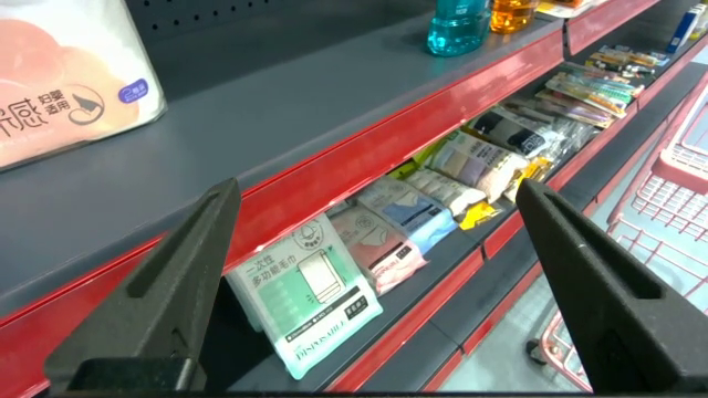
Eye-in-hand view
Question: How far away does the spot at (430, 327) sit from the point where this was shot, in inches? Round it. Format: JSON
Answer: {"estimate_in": 41}

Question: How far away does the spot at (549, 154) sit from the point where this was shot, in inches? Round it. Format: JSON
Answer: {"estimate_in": 33}

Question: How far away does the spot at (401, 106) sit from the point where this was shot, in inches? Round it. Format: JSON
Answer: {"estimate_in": 12}

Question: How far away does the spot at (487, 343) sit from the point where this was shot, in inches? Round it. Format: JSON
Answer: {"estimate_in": 44}

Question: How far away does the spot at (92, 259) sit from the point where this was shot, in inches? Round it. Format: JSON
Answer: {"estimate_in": 8}

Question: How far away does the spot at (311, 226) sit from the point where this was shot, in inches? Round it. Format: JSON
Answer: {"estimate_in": 24}

